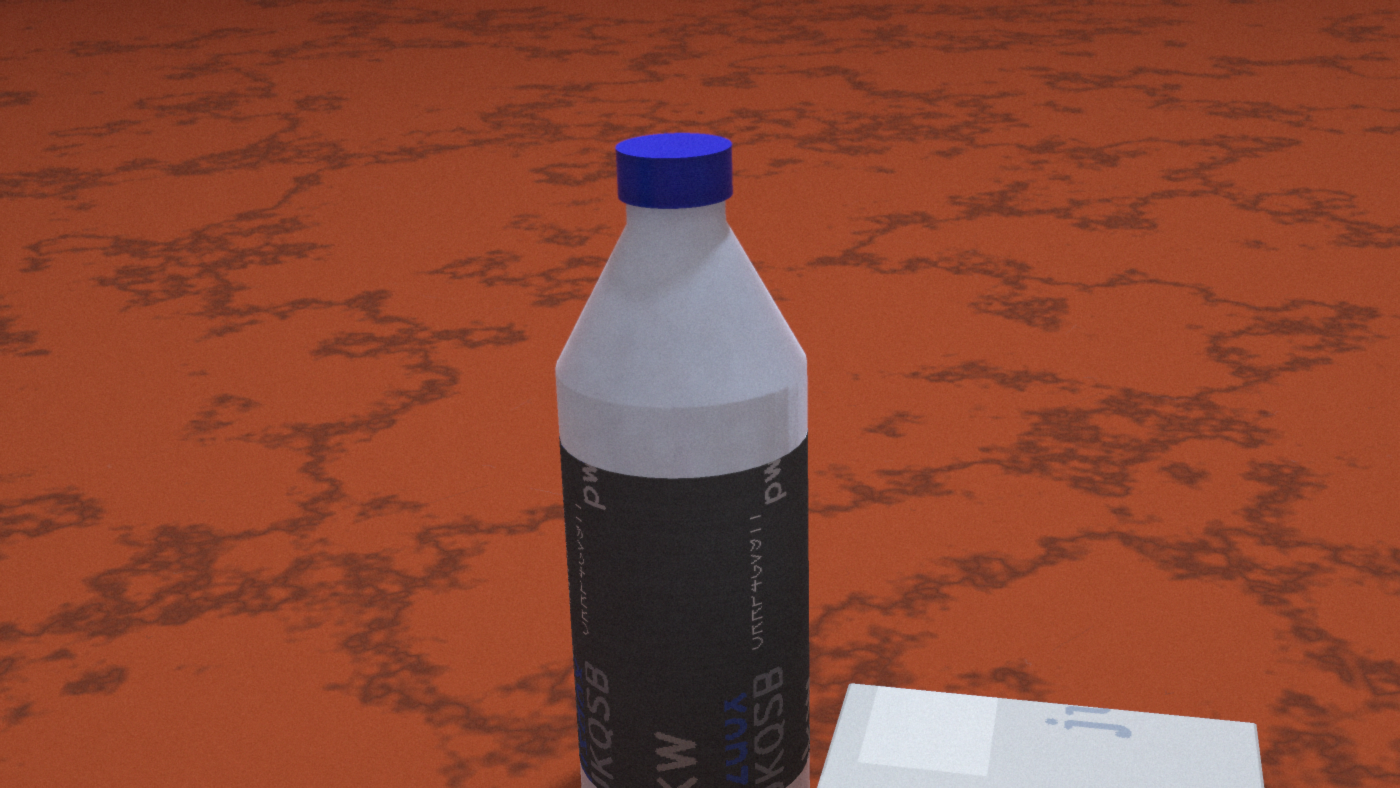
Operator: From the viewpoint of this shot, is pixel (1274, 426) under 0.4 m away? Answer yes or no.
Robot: no
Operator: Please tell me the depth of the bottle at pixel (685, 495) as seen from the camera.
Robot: ~0.427 m
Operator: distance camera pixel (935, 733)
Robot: ~0.405 m
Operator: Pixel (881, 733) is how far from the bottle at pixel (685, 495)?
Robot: ~0.077 m
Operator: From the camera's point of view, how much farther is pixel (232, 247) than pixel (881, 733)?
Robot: ~0.685 m
